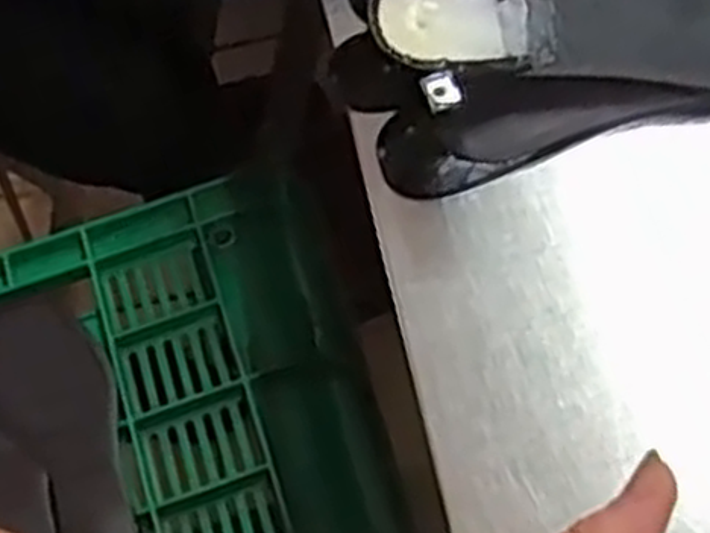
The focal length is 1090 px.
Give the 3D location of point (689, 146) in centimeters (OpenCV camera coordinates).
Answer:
(14.3, -5.1, 46.9)

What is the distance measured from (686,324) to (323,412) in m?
0.300

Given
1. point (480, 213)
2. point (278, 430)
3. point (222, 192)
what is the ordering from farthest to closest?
1. point (222, 192)
2. point (278, 430)
3. point (480, 213)

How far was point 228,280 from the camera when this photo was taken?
73.8 cm

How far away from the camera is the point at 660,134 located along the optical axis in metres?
0.474

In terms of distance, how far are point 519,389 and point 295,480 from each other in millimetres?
270

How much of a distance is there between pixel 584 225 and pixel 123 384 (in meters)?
0.367

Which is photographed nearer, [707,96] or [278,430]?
[707,96]

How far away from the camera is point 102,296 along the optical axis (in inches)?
29.44

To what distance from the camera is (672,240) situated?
445 millimetres

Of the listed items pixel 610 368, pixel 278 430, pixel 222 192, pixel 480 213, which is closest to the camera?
pixel 610 368

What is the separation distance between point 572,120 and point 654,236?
2.57 inches

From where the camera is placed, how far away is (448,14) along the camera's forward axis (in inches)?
18.46

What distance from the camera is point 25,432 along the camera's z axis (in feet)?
2.296

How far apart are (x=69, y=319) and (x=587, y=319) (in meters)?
0.420

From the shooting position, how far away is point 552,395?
0.422 m

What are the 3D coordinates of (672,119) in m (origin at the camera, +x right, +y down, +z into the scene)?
(0.138, -0.063, 0.477)

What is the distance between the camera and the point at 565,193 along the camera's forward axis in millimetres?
466

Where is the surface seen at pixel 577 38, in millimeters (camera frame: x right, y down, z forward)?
(95, -96, 474)

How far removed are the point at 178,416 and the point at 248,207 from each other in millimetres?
156

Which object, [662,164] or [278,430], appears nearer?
[662,164]

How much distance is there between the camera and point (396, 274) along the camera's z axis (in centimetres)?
46.7

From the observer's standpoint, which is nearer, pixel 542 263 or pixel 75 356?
pixel 542 263
